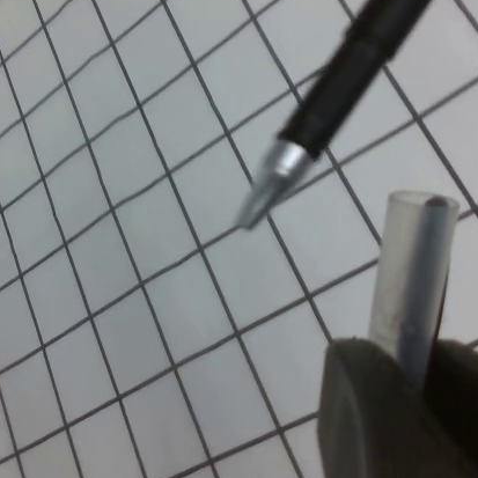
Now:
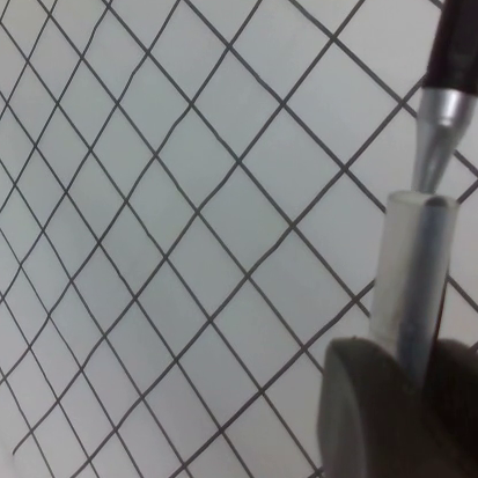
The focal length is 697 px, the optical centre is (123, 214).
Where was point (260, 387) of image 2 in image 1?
[117, 396]
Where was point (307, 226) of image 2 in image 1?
[210, 255]
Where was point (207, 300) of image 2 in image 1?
[92, 299]
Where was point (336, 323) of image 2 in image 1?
[209, 354]
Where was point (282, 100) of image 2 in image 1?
[225, 131]
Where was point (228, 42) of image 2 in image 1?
[191, 61]
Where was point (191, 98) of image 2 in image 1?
[138, 102]
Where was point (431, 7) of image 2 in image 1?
[385, 90]
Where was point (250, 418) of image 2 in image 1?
[97, 424]
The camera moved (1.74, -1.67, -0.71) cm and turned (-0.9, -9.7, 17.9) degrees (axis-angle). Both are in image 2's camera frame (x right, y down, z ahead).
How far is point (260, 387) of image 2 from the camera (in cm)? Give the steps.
In image 1: (117, 396)
Lens distortion: small
Without the rotation = (117, 396) rotated by (0.9, 9.7, -17.9) degrees = (290, 362)
Shift in x = 290 - 260 = 30 px
Pixels from centre = 290 - 123 = 167 px
Depth = (focal length * move right - pixels from centre * move ahead) / shift = (697 * 1.74 - 167 * (-0.71)) / 30 = (1212.78 - (-118.57)) / 30 = 1331.35 / 30 = 44.4 cm
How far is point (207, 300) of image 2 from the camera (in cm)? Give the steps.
In image 1: (92, 299)
Lens distortion: small
Without the rotation = (92, 299) rotated by (0.9, 9.7, -17.9) degrees = (235, 276)
Shift in x = 235 - 207 = 28 px
Pixels from centre = 235 - 123 = 112 px
Depth = (focal length * move right - pixels from centre * move ahead) / shift = (697 * 1.74 - 112 * (-0.71)) / 28 = (1212.78 - (-79.52)) / 28 = 1292.3 / 28 = 46.2 cm
